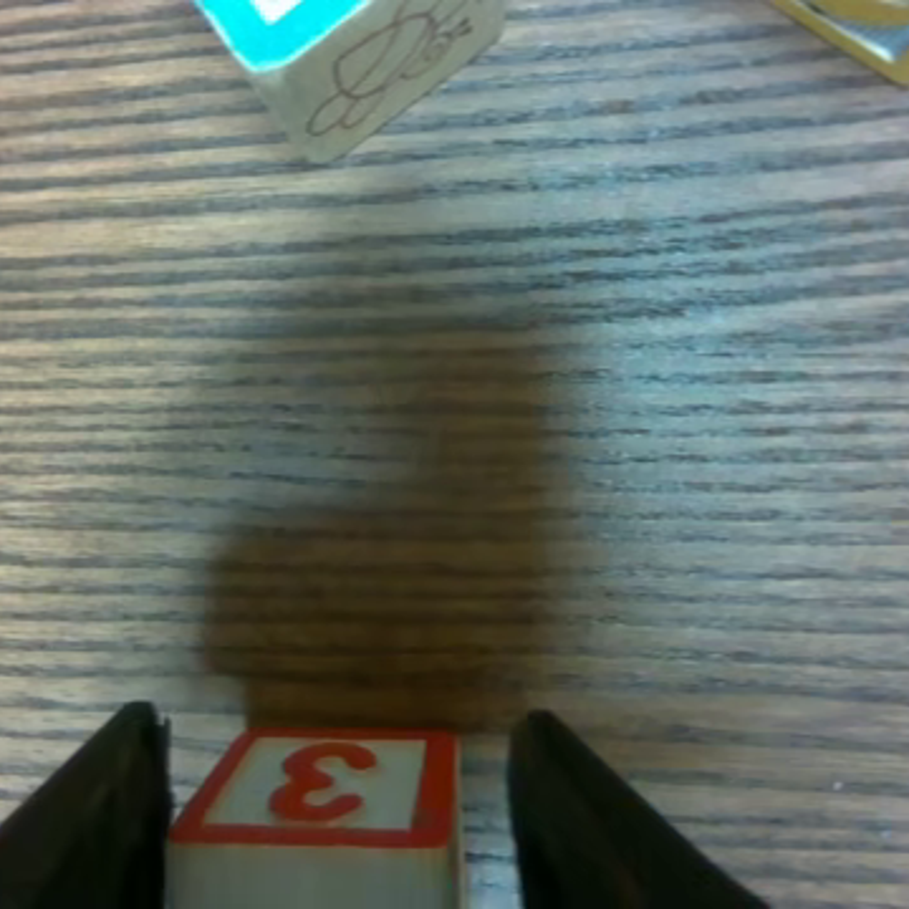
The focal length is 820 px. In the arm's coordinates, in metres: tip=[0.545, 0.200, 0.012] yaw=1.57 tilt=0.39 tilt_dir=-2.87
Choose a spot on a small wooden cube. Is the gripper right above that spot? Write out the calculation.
Small wooden cube: pixel (342, 59)
Where the gripper would land: (357, 751)
Error right in the image ≈ -0.001 m
Error up in the image ≈ 0.075 m
Image right, in the arm's axes = (cos(yaw), sin(yaw)) = (cos(1.57), sin(1.57)) = (0.001, 1.000)
Image up, in the arm's axes = (-sin(yaw), cos(yaw)) = (-1.000, 0.001)
Move = error right × image right + error up × image up = -0.001 × (0.001, 1.000) + 0.075 × (-1.000, 0.001) = (-0.075, -0.001) m
Goal = tip + move = (0.545, 0.200) + (-0.075, -0.001) = (0.470, 0.199) m
Length of the move = √((-0.075)² + (-0.001)²) = 0.075 m
Lined up (within 0.02 m)? 0.075 ≥ 0.02, so no
